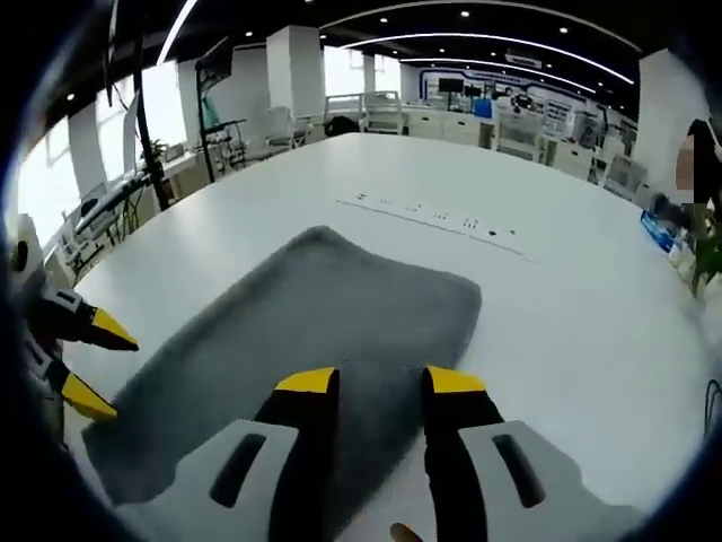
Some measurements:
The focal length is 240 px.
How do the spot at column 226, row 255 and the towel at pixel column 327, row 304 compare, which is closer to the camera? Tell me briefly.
I'd say the towel at pixel column 327, row 304.
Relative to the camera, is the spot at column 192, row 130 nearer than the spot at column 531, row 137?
Nope.
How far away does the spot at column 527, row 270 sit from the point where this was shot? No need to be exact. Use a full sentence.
The camera is 217 millimetres from the spot at column 527, row 270.
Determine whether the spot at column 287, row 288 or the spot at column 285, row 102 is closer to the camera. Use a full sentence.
It looks like the spot at column 287, row 288 is nearer.
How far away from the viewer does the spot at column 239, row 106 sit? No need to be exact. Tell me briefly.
I'd estimate 3338 millimetres.
